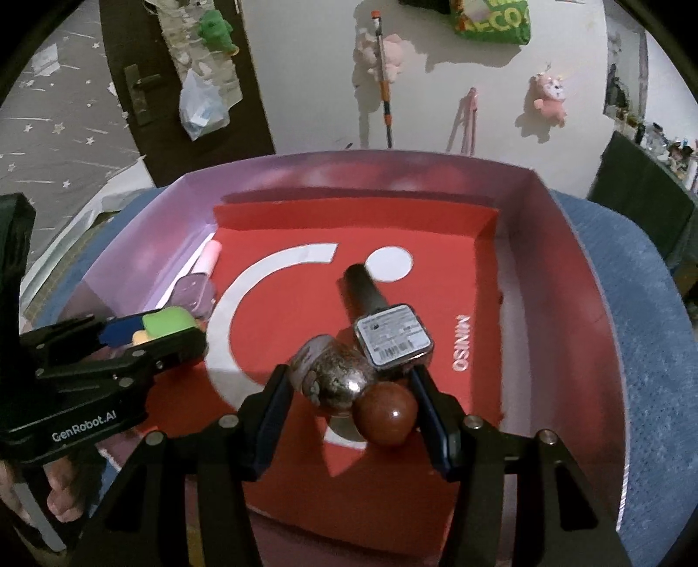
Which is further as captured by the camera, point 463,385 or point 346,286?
point 346,286

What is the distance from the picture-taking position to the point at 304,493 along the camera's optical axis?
0.102 metres

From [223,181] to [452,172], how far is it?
19.9cm

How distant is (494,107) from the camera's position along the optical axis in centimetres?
83.1

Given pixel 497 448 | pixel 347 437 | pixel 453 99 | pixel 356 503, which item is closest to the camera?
pixel 497 448

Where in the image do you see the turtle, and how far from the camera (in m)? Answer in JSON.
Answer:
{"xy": [168, 323], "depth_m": 0.135}

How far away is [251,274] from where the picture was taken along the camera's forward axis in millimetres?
200

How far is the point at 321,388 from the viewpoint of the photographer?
0.337 feet

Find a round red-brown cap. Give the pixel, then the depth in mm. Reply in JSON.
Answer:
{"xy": [386, 415], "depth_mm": 89}

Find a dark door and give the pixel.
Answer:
(144, 79)

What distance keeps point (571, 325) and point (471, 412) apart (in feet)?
0.211

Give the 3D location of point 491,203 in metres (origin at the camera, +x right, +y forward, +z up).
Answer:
(0.102, 0.163, 0.072)

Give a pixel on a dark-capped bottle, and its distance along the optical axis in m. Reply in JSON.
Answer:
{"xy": [384, 323], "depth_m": 0.132}

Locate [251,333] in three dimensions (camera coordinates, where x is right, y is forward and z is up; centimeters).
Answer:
(-6.4, 16.6, -2.0)

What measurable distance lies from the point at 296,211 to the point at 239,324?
105 millimetres

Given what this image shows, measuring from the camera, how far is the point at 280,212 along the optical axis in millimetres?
218

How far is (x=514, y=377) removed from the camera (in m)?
0.121

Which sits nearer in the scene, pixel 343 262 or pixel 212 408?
pixel 212 408

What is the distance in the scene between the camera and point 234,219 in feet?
0.780

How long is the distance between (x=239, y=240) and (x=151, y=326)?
127 millimetres

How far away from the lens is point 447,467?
64 mm
